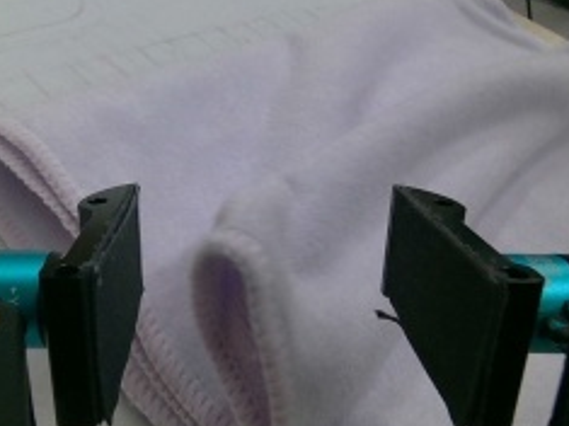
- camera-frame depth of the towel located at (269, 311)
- around 97 mm
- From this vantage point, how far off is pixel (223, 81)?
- around 212 mm
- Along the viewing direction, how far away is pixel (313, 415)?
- around 109 mm
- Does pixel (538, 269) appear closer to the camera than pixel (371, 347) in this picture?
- yes
